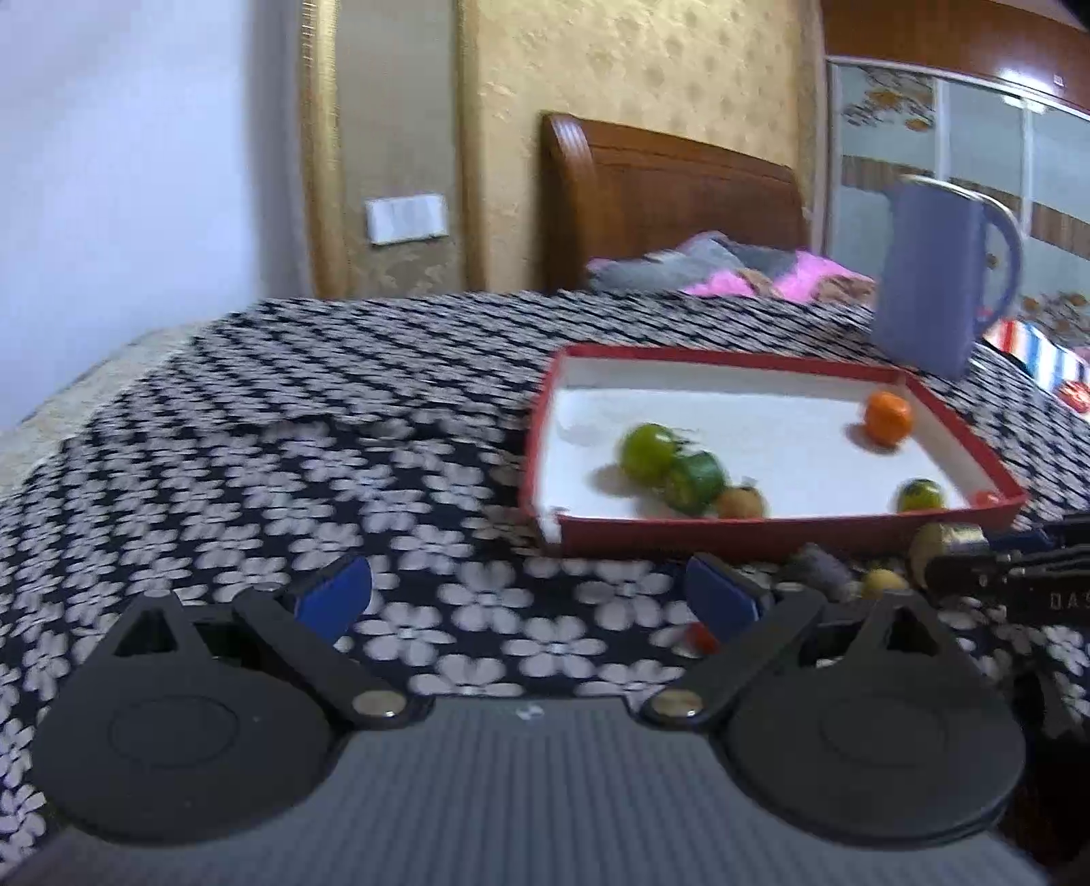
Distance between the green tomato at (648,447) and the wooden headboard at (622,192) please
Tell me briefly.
122 cm
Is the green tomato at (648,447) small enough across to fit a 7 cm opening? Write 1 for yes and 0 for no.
1
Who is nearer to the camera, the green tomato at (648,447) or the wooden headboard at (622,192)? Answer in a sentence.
The green tomato is nearer.
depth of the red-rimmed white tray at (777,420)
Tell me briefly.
34 cm.
